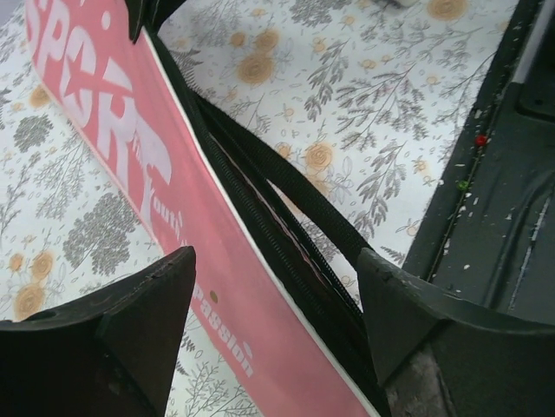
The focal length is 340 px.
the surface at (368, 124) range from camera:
34 cm
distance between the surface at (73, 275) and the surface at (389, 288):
37 cm
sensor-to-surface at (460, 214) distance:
29 cm
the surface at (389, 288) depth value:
10 cm
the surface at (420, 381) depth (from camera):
8 cm
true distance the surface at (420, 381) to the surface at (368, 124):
30 cm
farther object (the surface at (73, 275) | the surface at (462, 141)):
the surface at (73, 275)
